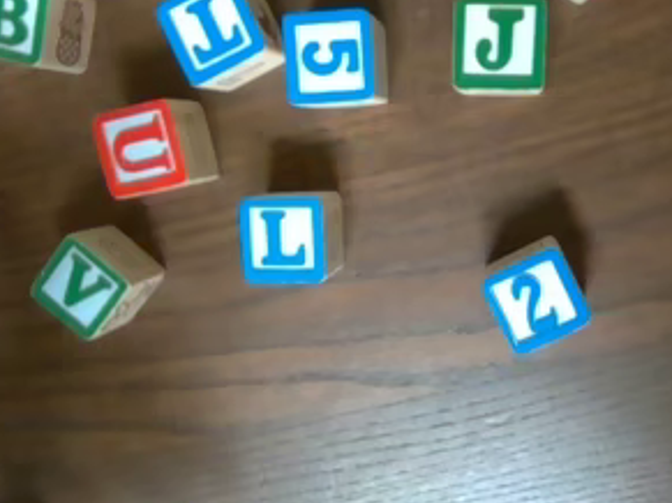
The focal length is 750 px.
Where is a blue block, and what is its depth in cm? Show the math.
Location: (532, 291)
Edge pixels: (517, 261), (556, 340)
Size in pixels = sqrt((556 - 517)^2 + (340 - 261)^2) = 88 px
True size ≈ 3.1 cm
Distance from the camera = focal length * true size / size in pixels = 750 * 3.1 / 88 = 26.4 cm
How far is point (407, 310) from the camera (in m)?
0.296
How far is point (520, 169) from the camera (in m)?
0.281
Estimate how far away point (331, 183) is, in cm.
28.9
